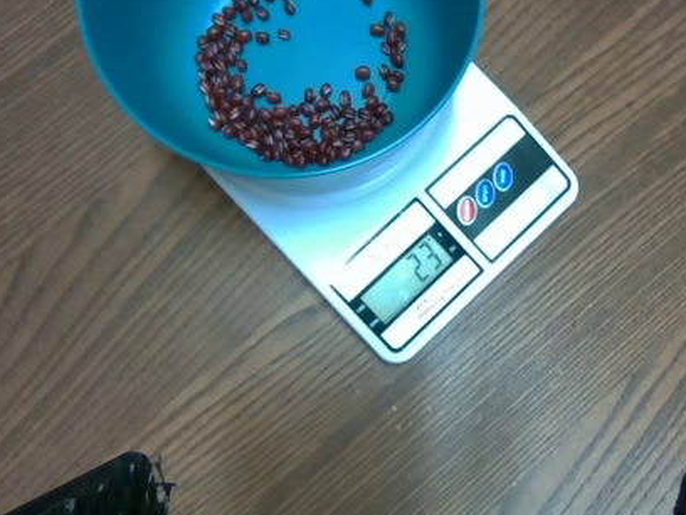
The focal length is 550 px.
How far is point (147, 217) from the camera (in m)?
0.31
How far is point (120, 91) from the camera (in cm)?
21.6
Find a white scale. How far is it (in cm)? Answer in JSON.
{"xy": [399, 241], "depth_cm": 29.9}
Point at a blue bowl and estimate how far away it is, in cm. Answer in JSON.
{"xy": [142, 24], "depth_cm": 25.1}
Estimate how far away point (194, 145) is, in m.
0.25
